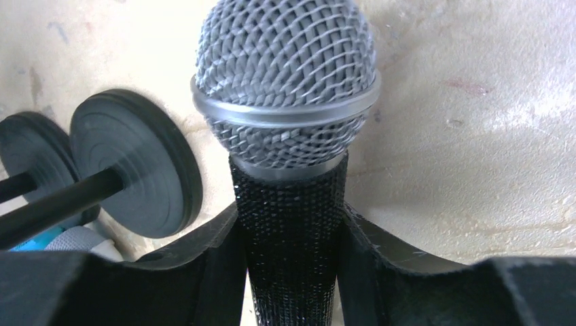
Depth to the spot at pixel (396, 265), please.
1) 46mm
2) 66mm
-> 2
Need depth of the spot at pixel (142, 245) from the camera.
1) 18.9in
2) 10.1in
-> 2
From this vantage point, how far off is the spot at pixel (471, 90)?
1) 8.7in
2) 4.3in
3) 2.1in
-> 2
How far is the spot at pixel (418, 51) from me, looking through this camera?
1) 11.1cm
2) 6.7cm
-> 1
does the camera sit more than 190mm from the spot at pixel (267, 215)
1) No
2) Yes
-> 1
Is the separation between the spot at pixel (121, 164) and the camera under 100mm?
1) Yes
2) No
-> 2
